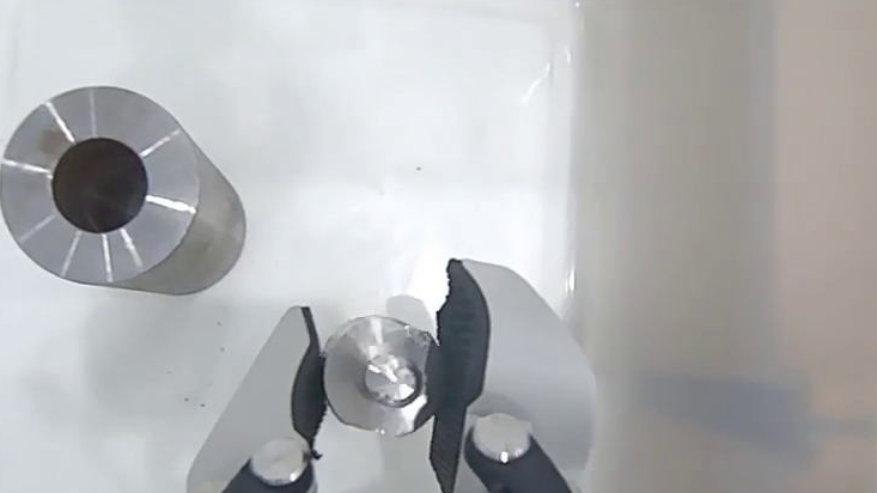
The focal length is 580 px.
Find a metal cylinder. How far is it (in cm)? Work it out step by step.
Position in the image: (107, 193)
Edges: (111, 286), (136, 94)
Size in the image = sqrt((136 - 111)^2 + (286 - 94)^2) = 194 px
Actual size: about 3.7 cm
Depth = focal length * actual size / size in the image = 580 * 3.7 / 194 = 11.1 cm
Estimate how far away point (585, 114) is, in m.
0.164
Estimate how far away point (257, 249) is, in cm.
15.9
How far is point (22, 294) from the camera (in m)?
0.154
